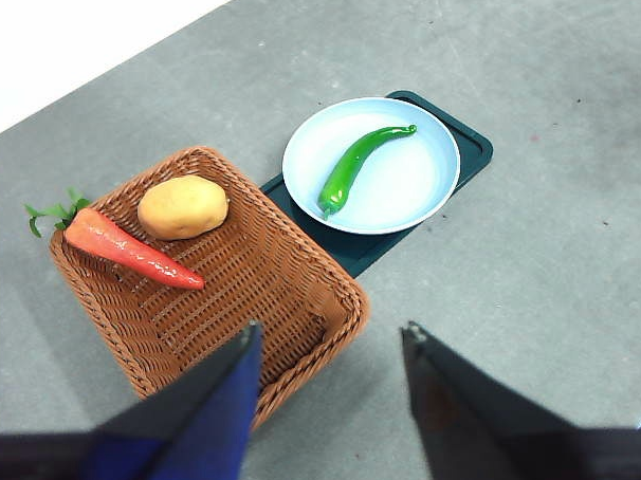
Prompt: From where this photo was taken, how far away is the surface at <95, 100>?
1. 141.5 cm
2. 34.1 cm
3. 69.4 cm
Response: 3

Prompt: How far into the scene is the surface at <187, 405>, counting from the camera?
1. 8.6 cm
2. 5.9 cm
Response: 1

Prompt: Tell me which of the surface at <86, 15> and the surface at <432, 398> is more distant from the lens.
1. the surface at <86, 15>
2. the surface at <432, 398>
Response: 1

Prompt: Give the depth of the surface at <61, 34> relative to the camera.
1. 98.5 cm
2. 65.6 cm
Response: 2

